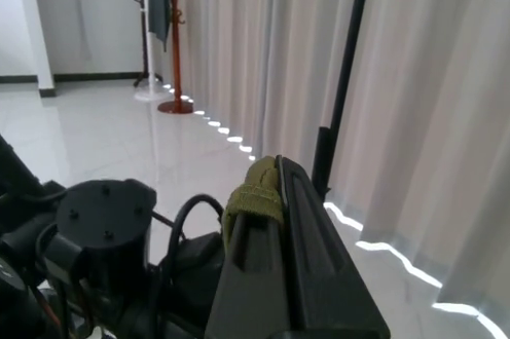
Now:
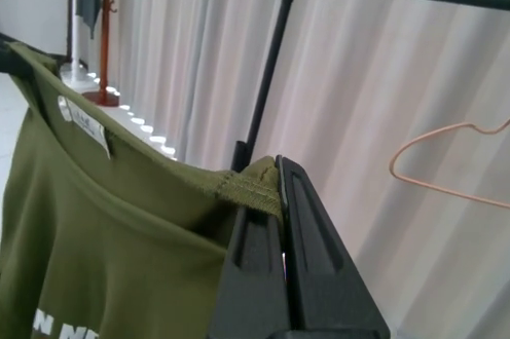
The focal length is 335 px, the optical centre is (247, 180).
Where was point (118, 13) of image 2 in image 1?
[186, 24]
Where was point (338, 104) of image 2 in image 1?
[426, 76]
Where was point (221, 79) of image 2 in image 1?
[292, 70]
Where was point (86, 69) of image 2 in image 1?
[162, 81]
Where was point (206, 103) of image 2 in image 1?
[278, 97]
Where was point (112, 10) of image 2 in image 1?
[181, 22]
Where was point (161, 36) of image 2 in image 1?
[229, 37]
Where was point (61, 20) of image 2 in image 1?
[136, 39]
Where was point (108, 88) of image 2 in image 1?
[182, 97]
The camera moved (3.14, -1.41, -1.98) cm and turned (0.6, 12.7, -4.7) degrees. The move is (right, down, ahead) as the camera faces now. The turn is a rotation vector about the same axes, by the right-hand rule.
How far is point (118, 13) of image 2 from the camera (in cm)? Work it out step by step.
Same point in image 1: (186, 24)
Lens distortion: small
Corrected for the turn = (186, 24) rotated by (-0.6, -12.7, 4.7) degrees = (119, 11)
Disparity in y = 11 - 13 = -2 px, too small to triangulate
Estimated depth ≈ 285.2 cm
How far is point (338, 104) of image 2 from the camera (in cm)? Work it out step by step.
Same point in image 1: (426, 76)
Lens distortion: small
Corrected for the turn = (426, 76) rotated by (-0.6, -12.7, 4.7) degrees = (346, 99)
Disparity in x = 346 - 338 = 8 px, too small to triangulate
Estimated depth ≈ 134.1 cm
